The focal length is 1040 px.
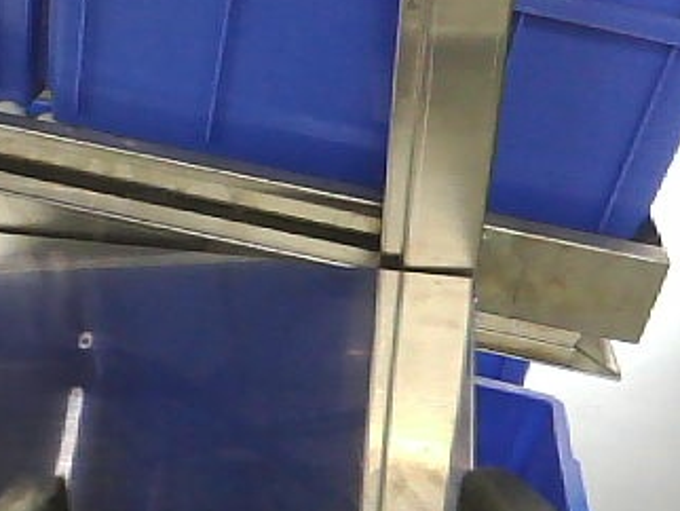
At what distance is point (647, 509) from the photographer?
63.90 inches

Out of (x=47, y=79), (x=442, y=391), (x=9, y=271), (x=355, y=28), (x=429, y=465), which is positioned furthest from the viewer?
(x=47, y=79)

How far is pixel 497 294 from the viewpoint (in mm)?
754

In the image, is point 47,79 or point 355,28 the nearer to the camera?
point 355,28

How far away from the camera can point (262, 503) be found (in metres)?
0.482

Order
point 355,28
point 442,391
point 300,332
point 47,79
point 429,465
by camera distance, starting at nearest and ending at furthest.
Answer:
point 429,465 → point 442,391 → point 300,332 → point 355,28 → point 47,79

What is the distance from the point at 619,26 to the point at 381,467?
13.71 inches

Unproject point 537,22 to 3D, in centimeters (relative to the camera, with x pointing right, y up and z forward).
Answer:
(12.9, 15.3, 70.6)

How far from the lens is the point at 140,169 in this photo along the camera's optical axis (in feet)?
2.400

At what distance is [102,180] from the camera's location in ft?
2.415

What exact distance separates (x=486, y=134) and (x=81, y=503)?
1.072 ft

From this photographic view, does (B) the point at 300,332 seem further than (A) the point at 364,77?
No

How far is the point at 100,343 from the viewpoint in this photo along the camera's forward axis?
1.945ft

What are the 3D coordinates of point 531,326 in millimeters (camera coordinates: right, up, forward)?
(141, -53, 786)

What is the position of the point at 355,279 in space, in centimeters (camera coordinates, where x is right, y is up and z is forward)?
(1.0, -1.6, 67.8)

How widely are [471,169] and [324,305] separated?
0.124 m

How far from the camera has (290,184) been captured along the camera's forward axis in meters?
0.729

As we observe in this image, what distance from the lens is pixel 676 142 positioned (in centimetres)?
72.6

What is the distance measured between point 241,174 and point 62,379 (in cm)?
22.6

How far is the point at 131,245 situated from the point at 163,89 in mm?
127

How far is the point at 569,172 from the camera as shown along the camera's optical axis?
0.755 metres

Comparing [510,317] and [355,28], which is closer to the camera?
[355,28]

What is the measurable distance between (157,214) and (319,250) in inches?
4.51
